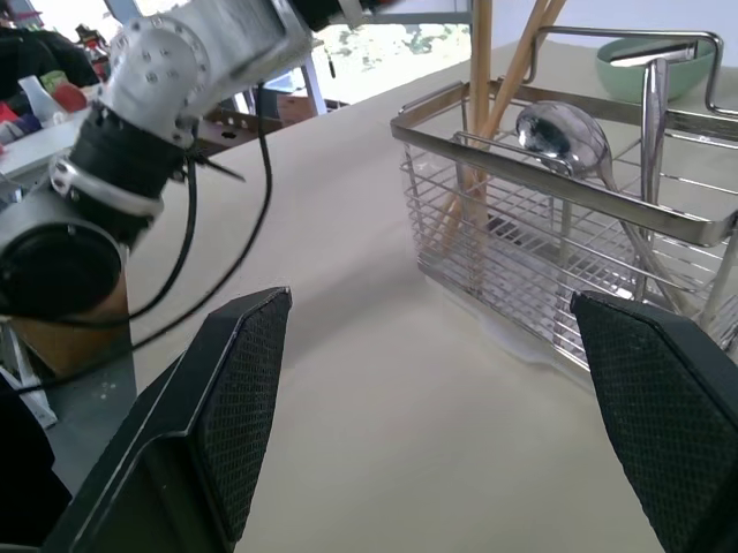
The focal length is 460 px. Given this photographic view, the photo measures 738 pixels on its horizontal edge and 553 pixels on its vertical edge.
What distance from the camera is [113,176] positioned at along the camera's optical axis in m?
0.259

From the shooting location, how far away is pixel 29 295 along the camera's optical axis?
242 mm

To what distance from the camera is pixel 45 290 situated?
0.245 metres

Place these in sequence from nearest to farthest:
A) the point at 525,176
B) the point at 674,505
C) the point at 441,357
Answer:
1. the point at 674,505
2. the point at 525,176
3. the point at 441,357

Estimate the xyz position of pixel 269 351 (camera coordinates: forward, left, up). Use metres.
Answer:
(0.085, 0.018, -0.014)

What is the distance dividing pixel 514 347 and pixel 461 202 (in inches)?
4.04

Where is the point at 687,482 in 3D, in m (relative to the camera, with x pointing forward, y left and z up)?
(0.063, -0.045, -0.029)

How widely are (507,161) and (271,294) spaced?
171 millimetres

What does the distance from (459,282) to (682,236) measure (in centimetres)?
18.5

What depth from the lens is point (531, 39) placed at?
276 mm

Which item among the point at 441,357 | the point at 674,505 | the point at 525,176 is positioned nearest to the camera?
the point at 674,505

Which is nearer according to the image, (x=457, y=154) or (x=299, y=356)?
(x=457, y=154)

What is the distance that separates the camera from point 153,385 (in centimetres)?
6.2

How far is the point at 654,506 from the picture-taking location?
7.1cm

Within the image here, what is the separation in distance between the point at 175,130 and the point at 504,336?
0.807 feet

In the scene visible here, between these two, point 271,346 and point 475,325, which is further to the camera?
point 475,325

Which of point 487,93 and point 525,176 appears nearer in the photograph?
point 525,176

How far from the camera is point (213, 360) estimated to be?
65 millimetres

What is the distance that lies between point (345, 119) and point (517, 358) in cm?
51.5

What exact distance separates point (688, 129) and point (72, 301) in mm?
338

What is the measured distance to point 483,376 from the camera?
0.291 metres

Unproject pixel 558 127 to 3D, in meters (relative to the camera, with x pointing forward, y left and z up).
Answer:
(0.224, -0.096, 0.073)

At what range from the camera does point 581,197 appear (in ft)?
0.649
